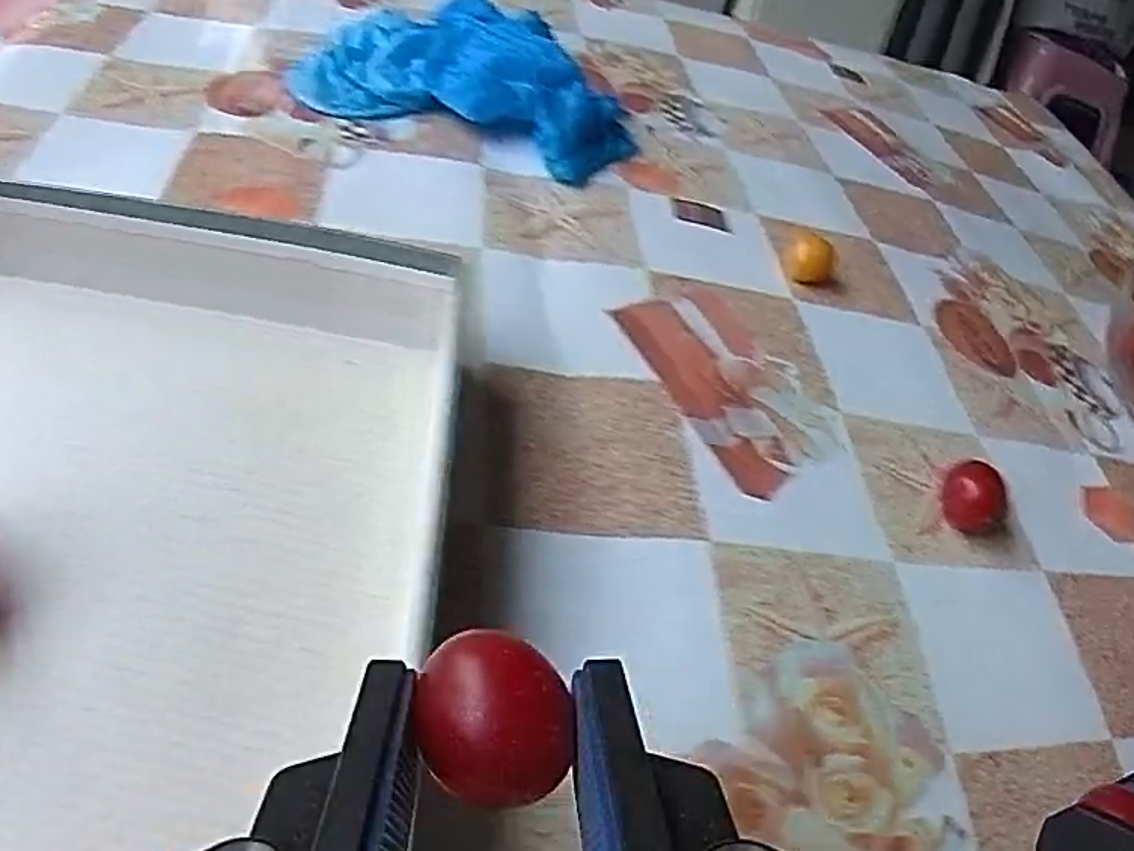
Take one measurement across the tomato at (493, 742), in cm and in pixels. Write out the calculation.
Actual size ~ 2.2 cm
Edges: (493, 630), (493, 808)
Size in pixels = 808 - 630 = 178 px
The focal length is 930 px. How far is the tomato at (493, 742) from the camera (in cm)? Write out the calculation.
Distance = focal length * actual size / size in pixels = 930 * 2.2 / 178 = 11.5 cm
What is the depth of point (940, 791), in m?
0.21
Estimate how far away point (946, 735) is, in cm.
22.1
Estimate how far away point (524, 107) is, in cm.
39.2
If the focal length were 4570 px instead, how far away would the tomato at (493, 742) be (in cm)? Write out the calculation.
Distance = focal length * actual size / size in pixels = 4570 * 2.2 / 178 = 56.5 cm
